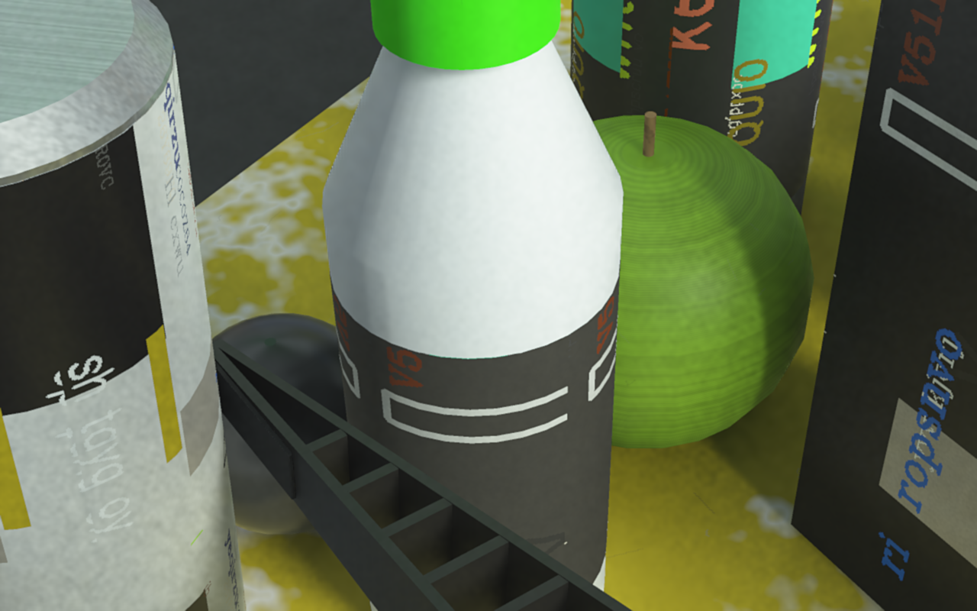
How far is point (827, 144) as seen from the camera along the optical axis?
1.483 feet

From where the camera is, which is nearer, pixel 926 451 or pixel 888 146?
pixel 888 146

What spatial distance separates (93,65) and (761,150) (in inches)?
9.81

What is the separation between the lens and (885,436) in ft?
0.967

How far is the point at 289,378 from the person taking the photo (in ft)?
1.018

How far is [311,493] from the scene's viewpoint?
0.206 meters

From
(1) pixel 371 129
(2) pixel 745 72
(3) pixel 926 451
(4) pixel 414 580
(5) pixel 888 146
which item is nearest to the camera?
(4) pixel 414 580

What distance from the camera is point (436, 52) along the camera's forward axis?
22.3cm

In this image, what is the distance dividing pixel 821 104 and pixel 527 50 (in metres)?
0.264

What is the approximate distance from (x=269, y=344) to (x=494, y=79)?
10.8 centimetres

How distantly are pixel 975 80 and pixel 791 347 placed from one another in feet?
0.339

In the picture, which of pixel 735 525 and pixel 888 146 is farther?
pixel 735 525

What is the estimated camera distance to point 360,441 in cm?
20.6

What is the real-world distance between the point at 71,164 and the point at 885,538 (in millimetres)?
206

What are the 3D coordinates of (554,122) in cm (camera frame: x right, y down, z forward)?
(1.1, -2.9, 23.6)

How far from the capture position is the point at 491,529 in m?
0.193

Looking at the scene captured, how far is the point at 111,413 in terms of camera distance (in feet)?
0.602

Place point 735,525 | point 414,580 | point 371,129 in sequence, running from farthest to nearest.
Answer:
point 735,525 → point 371,129 → point 414,580

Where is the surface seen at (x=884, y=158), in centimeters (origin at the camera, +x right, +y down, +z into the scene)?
(7.1, -2.6, 26.4)

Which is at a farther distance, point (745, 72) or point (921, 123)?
point (745, 72)

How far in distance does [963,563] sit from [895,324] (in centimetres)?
5.1

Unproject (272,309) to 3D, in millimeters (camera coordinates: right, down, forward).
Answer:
(-59, 1, 399)

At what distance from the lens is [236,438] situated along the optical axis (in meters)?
0.308
